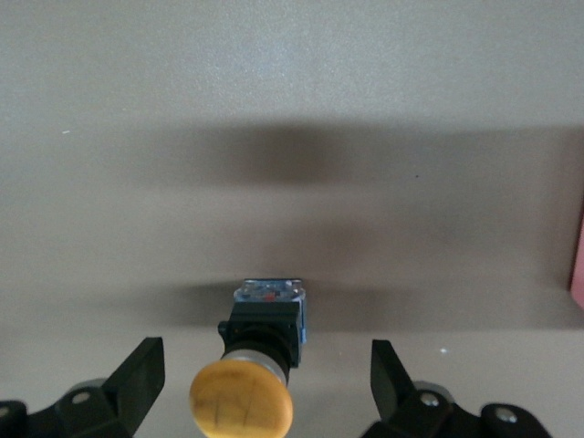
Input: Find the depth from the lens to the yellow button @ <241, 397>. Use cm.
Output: 12.1 centimetres
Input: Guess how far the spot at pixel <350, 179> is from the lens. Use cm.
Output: 17.9 centimetres
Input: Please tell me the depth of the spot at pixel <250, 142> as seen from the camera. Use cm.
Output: 17.5 centimetres
